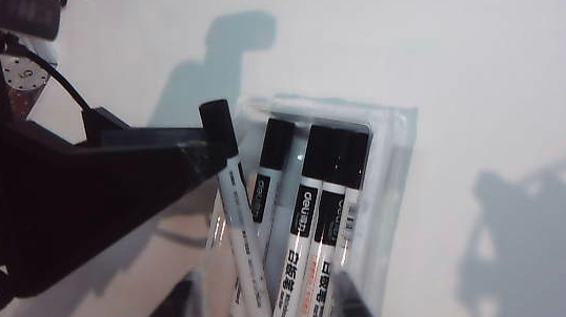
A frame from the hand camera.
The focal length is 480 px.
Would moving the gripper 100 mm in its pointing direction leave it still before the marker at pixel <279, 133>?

yes

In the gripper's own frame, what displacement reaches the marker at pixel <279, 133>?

left 15 mm, down 94 mm, forward 178 mm

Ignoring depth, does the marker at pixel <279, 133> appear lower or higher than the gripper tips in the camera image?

higher

